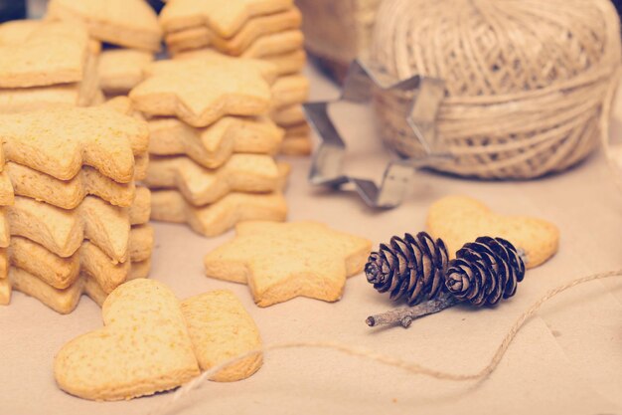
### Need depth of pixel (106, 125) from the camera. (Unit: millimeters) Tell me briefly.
Approximately 404 millimetres.

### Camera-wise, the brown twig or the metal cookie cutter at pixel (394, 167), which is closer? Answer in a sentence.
The brown twig is the nearer one.

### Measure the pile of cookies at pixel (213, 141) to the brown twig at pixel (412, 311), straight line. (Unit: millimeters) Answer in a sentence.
The distance is about 100 millimetres.

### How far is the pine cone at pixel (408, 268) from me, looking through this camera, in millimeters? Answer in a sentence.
I'd estimate 408 millimetres.

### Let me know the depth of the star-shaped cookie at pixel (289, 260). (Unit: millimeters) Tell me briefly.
425 millimetres from the camera.

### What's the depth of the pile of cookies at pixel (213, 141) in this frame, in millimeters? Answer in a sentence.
It's roughly 449 millimetres from the lens.

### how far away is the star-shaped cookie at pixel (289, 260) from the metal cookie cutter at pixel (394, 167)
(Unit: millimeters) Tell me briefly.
approx 74 millimetres

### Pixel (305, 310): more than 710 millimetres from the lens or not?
no

